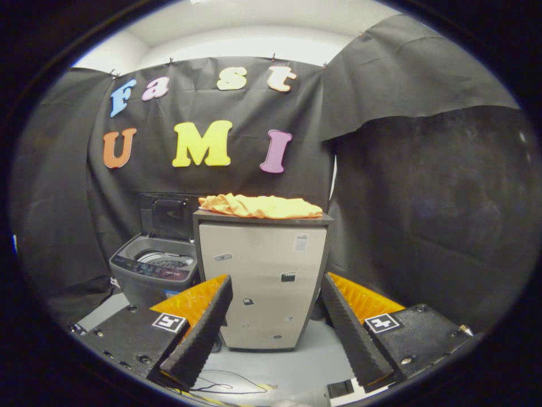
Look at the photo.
- In this photo, does the spot at x=358, y=233 lie less than 200 cm from the point the shot was taken from? (Y/N)
- Y
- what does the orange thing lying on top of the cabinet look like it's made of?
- fabric
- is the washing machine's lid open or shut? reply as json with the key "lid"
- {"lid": "open"}
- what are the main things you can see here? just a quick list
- washing machine, cabinet, orange cloth, colourful letters, black curtains, gripper fingers
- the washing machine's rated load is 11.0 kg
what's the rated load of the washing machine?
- 11.0 kg
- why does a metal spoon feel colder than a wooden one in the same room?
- metal conducts heat away from your hand faster than wood does.
- How far does the spot at x=344, y=113 lie from the point of view of this shot?
- about 71.2 cm
